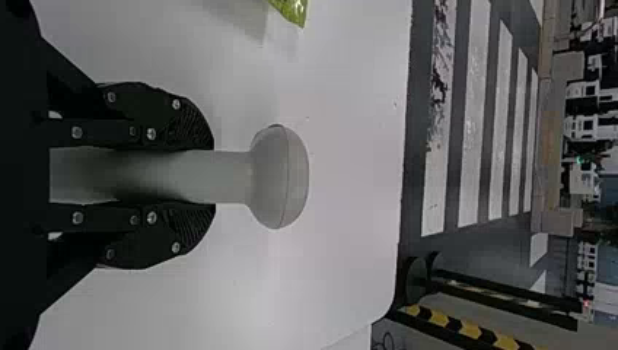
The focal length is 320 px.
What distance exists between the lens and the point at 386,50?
1.483 feet

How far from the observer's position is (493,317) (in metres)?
2.105

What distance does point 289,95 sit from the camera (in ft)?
1.068

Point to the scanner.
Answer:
[282, 177]

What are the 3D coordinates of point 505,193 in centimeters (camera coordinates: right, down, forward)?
(238.0, 24.5, 392.1)

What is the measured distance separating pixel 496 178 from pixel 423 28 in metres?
2.237

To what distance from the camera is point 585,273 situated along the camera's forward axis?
10.547 meters

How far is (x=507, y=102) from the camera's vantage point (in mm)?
3837

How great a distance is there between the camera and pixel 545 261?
667.0cm

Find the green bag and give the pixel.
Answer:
[292, 8]

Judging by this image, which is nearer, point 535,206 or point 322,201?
point 322,201

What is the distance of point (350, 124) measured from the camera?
1.315 ft

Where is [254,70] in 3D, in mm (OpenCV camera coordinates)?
(-55, -95, 291)

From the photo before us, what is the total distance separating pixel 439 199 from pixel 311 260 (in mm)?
2327

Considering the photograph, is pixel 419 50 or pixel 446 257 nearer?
pixel 419 50

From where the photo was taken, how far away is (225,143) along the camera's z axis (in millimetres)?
275

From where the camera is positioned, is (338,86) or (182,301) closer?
(182,301)

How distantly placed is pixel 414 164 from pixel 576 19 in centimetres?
831.7

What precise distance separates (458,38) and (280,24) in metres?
2.789
